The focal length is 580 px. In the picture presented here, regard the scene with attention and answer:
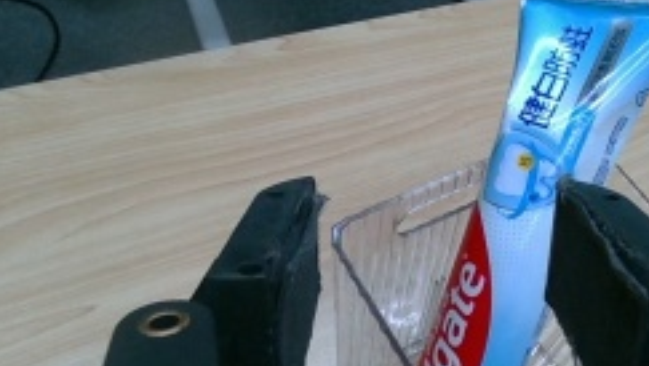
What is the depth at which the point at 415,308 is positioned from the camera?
9.40 inches

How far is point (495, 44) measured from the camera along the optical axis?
441mm

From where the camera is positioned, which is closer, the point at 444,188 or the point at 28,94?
the point at 444,188

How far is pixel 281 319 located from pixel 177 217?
25.8cm

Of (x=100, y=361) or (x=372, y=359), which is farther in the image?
(x=100, y=361)

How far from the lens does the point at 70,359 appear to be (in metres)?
0.271

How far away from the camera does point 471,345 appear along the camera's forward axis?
0.196m

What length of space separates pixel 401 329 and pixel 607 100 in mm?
126

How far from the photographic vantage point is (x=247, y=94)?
0.391 meters

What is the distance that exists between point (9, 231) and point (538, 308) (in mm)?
266

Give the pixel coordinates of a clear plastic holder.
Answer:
[401,313]

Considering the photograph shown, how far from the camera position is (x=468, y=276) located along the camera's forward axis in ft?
0.640

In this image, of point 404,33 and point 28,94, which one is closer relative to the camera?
point 28,94

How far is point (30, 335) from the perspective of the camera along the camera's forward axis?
0.278 m

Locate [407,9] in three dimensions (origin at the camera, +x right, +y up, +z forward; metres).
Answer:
(0.239, 0.494, 1.643)

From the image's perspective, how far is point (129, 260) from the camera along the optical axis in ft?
1.002

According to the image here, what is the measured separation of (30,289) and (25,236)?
0.109 ft

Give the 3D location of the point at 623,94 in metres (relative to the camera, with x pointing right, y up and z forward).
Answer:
(0.096, 0.028, 0.178)
